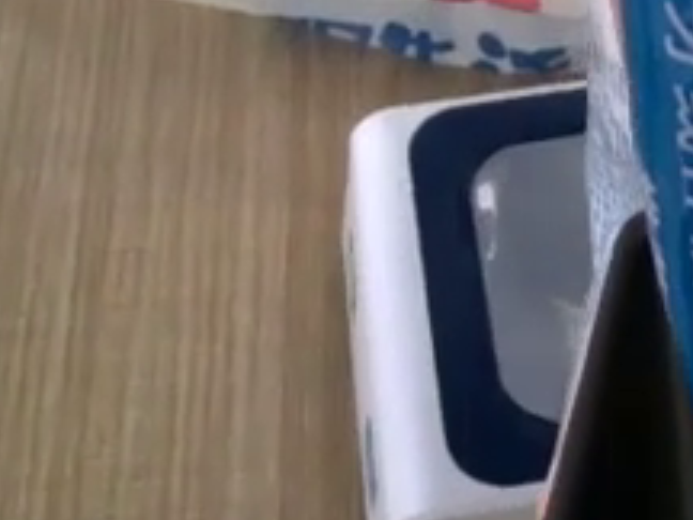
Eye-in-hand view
Work out how far the surface at (200, 14) is from the camera's viewpoint. A rough figure will do. Spell it out.

Two hundred seventy-eight millimetres.

In this picture, how far from the camera is the surface at (659, 441)? A rough figure will do. Spell it out.

Eighty-seven millimetres.

How far off is the surface at (662, 505) from whoever took this picture? A rough figure will do. Spell it out.

Eighty-four millimetres.

How far away does the surface at (421, 56) sit from the point where this was shot? A rough figure will do. Spell it out.

Two hundred seventy-two millimetres.

What's the range from the camera to the surface at (550, 11)? A rough figure will do. Spell it out.

Two hundred fifty-nine millimetres.

How much is the distance from the surface at (662, 505) to the surface at (200, 14)? A rough figure will do. Spell it out.

Two hundred nineteen millimetres.

